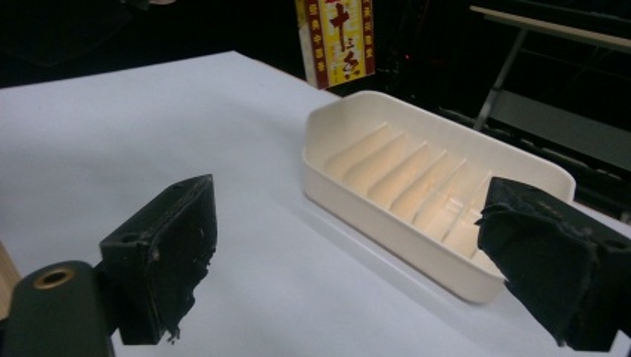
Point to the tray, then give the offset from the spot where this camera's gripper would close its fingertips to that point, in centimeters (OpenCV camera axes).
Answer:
(335, 124), offset (1.5, -6.9, 26.2)

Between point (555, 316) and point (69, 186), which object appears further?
point (69, 186)

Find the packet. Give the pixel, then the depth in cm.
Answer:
(335, 40), 26.3 cm

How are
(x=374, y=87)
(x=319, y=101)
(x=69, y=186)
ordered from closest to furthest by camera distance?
(x=69, y=186) → (x=319, y=101) → (x=374, y=87)

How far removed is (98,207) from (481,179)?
1.289 feet

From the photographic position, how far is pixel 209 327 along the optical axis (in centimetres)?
23.6

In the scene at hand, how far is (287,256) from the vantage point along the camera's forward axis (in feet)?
0.98

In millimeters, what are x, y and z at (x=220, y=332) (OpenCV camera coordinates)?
(-68, 113, 235)

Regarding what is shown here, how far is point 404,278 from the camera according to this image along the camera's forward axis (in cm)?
29.4

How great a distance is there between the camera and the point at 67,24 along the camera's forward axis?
19.0cm

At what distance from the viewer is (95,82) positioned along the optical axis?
53.1 centimetres

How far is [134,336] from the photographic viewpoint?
0.07m

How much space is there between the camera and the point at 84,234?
28.7 centimetres

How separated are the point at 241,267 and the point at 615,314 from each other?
0.844ft

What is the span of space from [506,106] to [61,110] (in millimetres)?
1752

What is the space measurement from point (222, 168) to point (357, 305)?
224 mm

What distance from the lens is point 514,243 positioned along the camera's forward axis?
7.7cm

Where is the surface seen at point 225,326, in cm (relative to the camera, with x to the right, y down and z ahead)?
(-6.6, 11.0, 23.9)

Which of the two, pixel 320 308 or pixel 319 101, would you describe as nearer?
pixel 320 308
